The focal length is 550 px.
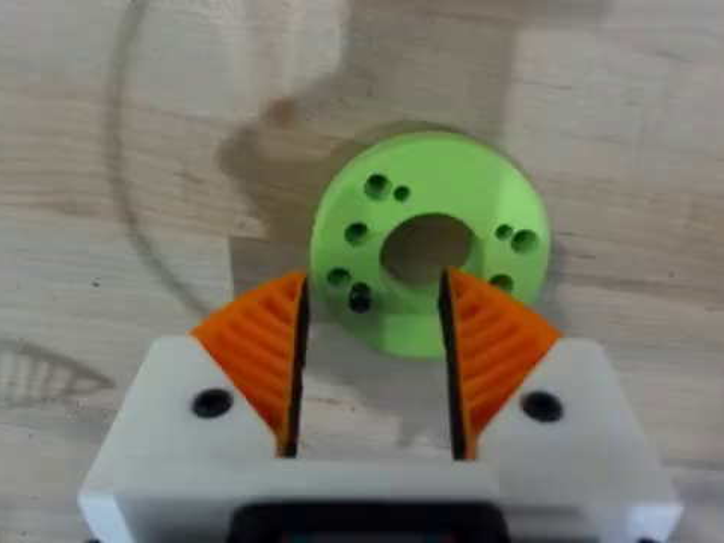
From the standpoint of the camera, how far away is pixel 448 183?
0.626ft

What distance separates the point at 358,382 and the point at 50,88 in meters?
0.167

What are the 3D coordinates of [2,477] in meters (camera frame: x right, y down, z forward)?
(-0.175, 0.100, 0.269)

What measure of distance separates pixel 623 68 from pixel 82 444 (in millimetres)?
281

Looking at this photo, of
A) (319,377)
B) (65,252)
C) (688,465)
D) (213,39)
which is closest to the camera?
(213,39)

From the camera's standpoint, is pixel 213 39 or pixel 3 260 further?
pixel 3 260

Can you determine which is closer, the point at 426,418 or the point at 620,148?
the point at 620,148

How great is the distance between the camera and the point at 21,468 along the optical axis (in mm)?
267

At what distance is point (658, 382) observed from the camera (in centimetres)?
25.3

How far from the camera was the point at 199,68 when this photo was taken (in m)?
0.191

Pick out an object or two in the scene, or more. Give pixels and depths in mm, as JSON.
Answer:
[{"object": "flat bright-green disc", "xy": [429, 243], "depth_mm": 219}]

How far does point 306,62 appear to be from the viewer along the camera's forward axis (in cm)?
19.1

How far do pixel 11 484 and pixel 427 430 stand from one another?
0.206m

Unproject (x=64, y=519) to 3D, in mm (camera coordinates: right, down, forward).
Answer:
(-152, 127, 283)

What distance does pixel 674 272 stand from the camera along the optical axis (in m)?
0.229

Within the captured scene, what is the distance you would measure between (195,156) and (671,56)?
0.175 meters

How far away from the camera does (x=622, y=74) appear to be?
0.196m

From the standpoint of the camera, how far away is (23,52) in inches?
7.39
